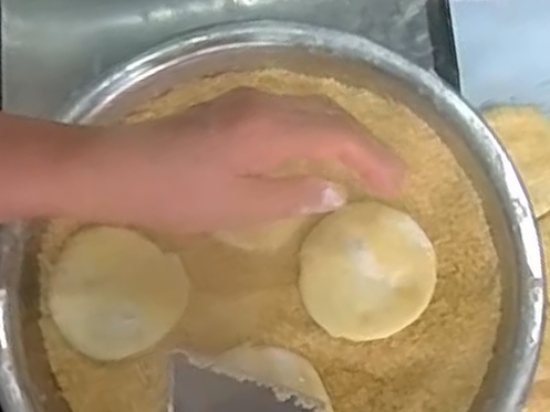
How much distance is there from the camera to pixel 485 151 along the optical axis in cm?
49.9

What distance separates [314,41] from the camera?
530mm

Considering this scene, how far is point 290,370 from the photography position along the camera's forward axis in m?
0.503

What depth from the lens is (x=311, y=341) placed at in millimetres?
518

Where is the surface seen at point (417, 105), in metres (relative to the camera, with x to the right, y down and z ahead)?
(0.092, -0.065, 0.523)

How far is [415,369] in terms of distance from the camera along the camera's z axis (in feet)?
1.644

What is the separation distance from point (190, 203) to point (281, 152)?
0.052 m

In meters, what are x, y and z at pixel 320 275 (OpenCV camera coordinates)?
(0.029, 0.044, 0.512)

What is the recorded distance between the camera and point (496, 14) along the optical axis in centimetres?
62.2

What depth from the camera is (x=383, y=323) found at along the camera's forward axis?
0.505 m

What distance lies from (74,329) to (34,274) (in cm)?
5.1

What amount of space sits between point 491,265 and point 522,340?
0.056m

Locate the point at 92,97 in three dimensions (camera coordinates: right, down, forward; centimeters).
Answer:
(-11.6, -6.9, 53.2)

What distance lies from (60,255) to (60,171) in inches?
5.39

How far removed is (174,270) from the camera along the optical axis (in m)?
0.523

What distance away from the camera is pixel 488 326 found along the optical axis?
19.42 inches

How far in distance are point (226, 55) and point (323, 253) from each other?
14.4 centimetres

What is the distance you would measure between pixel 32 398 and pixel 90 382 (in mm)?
37
